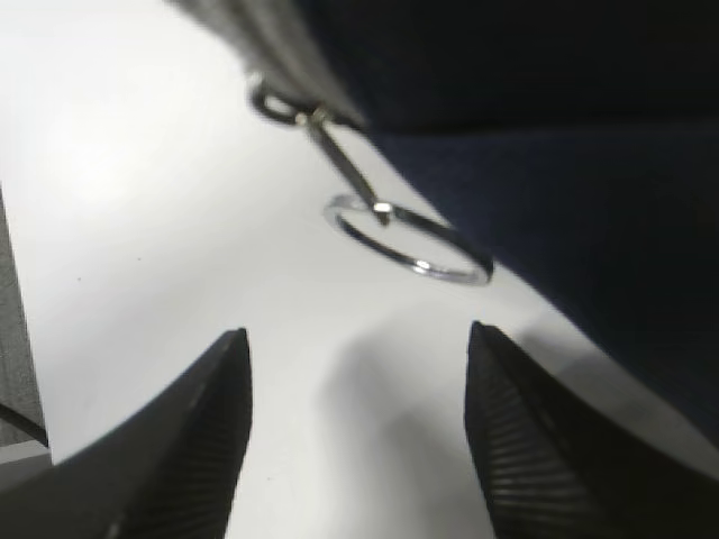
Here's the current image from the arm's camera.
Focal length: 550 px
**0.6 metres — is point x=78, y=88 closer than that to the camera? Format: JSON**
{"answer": true}

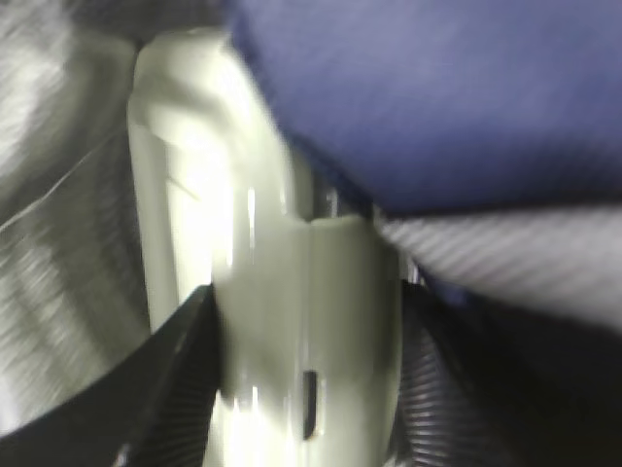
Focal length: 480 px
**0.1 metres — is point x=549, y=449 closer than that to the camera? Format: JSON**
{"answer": true}

